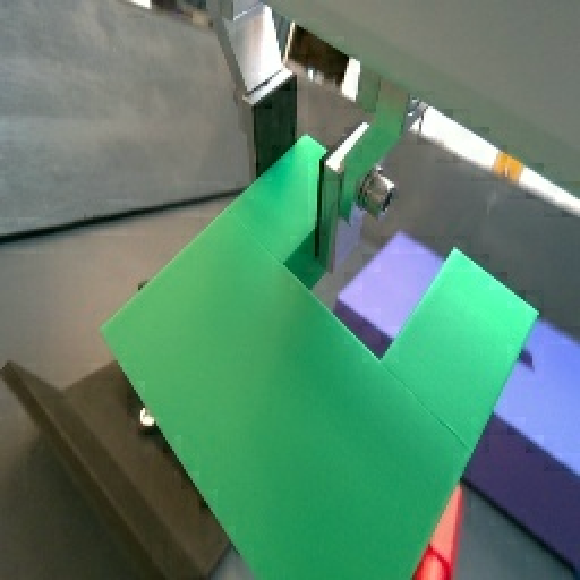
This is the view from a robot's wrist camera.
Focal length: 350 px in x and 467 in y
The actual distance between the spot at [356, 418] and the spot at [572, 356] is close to 15.9 in.
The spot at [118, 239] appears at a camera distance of 13.9 in.
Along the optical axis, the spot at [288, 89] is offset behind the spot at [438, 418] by 1.4 in.
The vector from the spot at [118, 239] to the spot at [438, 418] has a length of 13.3 in.
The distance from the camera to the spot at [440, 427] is 3.8 in.
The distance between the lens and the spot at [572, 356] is 14.9 in.
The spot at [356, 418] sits 3.9 in from the camera.
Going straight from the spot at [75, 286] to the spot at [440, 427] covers 11.3 in.
